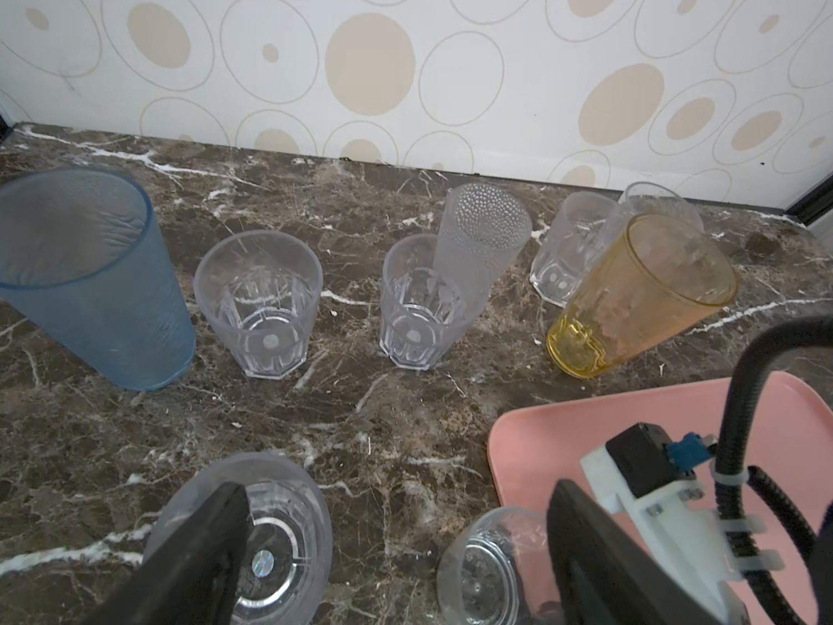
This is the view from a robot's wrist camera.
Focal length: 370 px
For the tall amber-yellow translucent tumbler, what's the left/right correction for the gripper? (Unit: centimetres) Leave out the unit. Positive means right.
17.8

Along the gripper's pointing direction, would the tall amber-yellow translucent tumbler lie beyond a 10 centimetres advance?
yep

